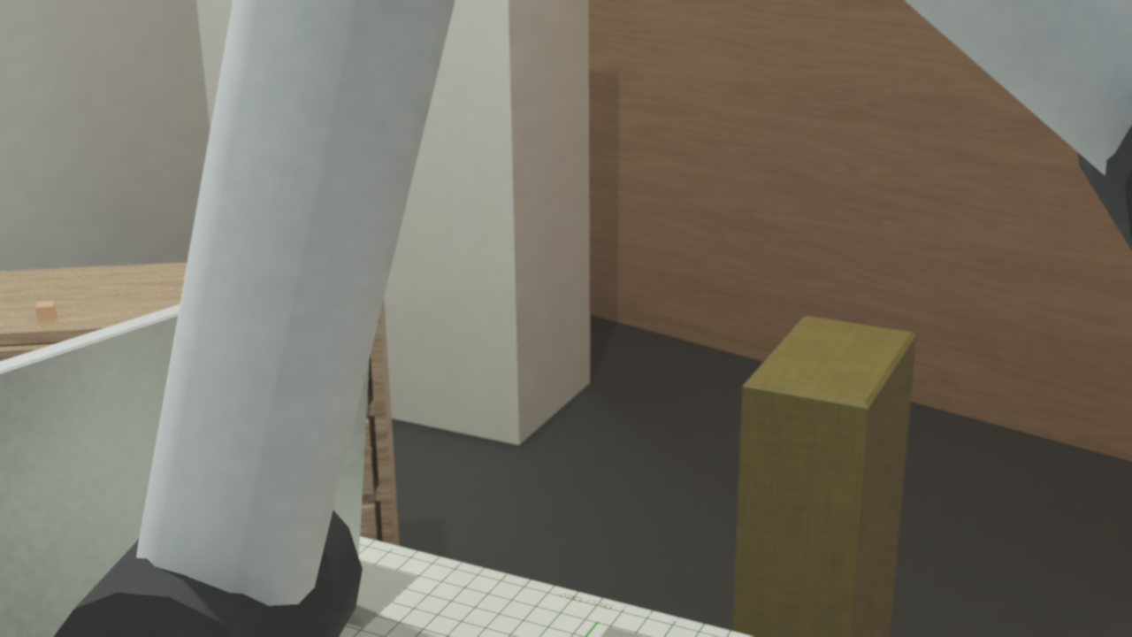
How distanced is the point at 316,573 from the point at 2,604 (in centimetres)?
19.4

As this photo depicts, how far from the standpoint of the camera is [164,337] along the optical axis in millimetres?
616

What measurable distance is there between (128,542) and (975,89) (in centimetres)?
225.5

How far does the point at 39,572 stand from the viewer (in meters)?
0.613

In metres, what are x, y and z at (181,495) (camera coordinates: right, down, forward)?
(-0.126, 0.058, 0.453)

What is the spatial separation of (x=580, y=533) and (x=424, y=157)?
0.757 m

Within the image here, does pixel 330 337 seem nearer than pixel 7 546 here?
Yes

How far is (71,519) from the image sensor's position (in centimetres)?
61.5

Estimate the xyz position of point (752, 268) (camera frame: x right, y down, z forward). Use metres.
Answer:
(0.410, -0.110, 3.043)

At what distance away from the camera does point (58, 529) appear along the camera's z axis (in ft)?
2.008

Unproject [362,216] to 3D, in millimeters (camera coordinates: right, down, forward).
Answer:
(-61, -31, 417)

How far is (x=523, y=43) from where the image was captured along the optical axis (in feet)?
8.125

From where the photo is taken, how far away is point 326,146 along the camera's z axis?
0.400m

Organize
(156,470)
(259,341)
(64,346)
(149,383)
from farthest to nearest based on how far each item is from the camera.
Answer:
(149,383) → (64,346) → (156,470) → (259,341)

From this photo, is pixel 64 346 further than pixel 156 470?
Yes

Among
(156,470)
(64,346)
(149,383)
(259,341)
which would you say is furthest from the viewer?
(149,383)

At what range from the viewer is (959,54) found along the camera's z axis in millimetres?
2607

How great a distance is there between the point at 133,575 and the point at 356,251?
139 millimetres

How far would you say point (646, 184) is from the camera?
3.157m

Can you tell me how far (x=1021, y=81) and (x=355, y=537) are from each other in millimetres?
502

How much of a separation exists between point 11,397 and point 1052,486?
2286 millimetres

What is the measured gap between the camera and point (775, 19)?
2829mm
